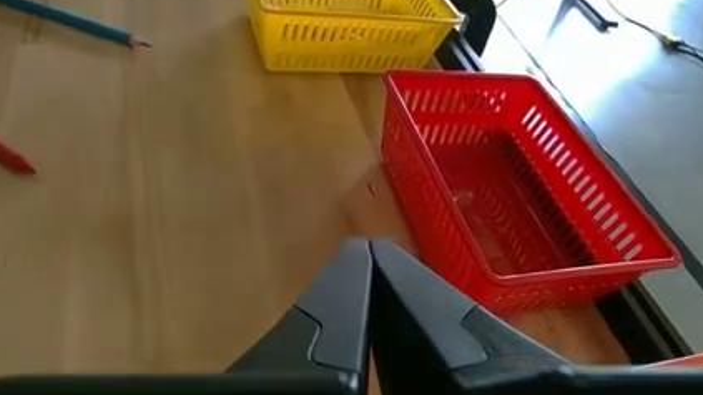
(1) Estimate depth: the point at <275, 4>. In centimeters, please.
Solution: 45.2 centimeters
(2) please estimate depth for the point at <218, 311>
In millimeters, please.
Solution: 253 millimeters
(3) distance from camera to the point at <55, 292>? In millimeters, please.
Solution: 237 millimeters
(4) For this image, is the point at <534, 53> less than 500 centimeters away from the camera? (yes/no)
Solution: yes
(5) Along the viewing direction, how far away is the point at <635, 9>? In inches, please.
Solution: 120.2 inches
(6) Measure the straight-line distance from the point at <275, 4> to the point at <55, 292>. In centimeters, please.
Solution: 30.7 centimeters
